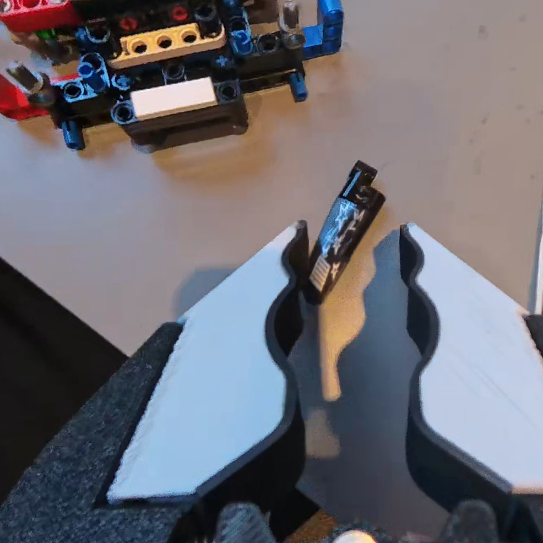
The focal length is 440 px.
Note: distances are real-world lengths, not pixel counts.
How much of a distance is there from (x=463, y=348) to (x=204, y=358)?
0.165 ft

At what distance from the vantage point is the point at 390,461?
144 mm

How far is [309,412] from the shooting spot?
150 millimetres

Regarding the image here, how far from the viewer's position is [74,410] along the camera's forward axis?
24.6 cm

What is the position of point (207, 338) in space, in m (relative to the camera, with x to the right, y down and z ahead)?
(-0.011, 0.014, 0.093)

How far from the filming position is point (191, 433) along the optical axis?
7.4 centimetres

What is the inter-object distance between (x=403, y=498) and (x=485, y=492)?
0.308 ft

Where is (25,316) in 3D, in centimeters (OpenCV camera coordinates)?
(-12.4, 2.5, 26.6)

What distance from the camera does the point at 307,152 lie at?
164 millimetres

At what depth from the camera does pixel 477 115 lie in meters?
0.159

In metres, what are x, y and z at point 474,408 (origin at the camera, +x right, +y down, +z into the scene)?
(0.035, 0.024, 0.069)

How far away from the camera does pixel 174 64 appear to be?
0.158 meters

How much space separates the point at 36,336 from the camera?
26.1cm

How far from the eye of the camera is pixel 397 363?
148 millimetres
